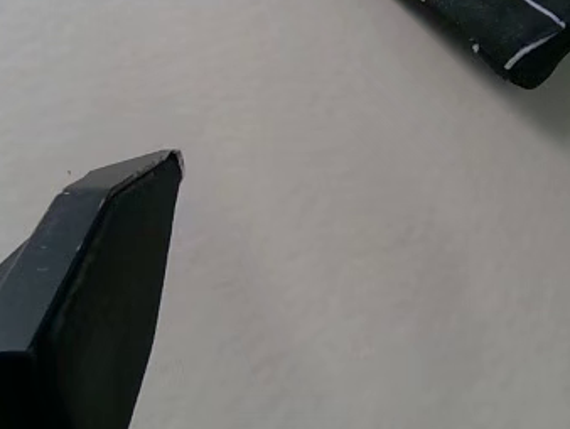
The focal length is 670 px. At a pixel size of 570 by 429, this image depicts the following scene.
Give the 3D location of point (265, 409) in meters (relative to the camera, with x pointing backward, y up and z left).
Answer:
(-0.147, -0.041, 0.004)

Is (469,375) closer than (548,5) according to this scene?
Yes

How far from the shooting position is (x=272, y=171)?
17.4 cm

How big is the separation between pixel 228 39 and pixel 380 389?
104 mm

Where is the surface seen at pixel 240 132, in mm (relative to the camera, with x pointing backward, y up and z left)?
(-178, 22, 12)

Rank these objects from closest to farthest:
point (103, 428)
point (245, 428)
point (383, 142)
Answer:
point (103, 428) → point (245, 428) → point (383, 142)

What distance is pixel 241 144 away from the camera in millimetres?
176

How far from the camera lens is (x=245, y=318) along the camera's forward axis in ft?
0.51

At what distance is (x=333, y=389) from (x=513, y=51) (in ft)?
0.36

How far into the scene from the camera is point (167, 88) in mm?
180

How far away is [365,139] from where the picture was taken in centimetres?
18.4

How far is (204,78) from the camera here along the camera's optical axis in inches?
7.21

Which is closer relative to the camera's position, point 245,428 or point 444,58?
point 245,428

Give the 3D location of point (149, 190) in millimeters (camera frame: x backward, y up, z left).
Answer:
(-89, 3, 18)

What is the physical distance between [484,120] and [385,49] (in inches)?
1.47

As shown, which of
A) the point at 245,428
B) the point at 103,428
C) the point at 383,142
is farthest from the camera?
the point at 383,142

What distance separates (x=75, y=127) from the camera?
6.68 inches

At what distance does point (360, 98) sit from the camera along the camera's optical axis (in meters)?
0.19

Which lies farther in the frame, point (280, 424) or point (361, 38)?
point (361, 38)

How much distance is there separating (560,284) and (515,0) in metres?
0.09

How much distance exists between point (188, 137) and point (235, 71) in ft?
0.09

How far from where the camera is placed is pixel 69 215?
7.5cm
